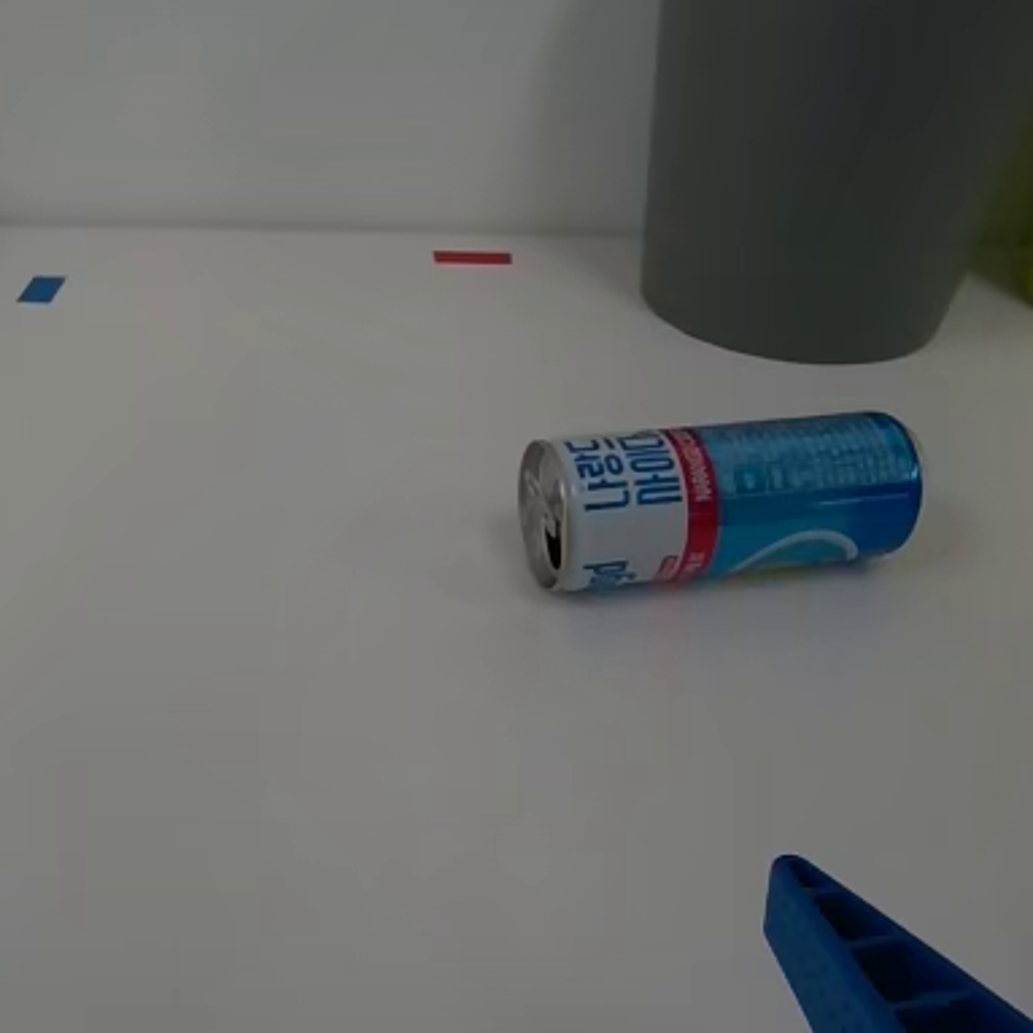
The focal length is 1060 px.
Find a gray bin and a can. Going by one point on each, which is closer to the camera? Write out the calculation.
Gray bin: at (848, 52), depth ~ 42.6 cm
Can: at (726, 503), depth ~ 35.0 cm
Depths: 35.0 < 42.6
Answer: can
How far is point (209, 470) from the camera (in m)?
0.437
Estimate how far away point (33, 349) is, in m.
0.524
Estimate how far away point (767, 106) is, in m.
0.453
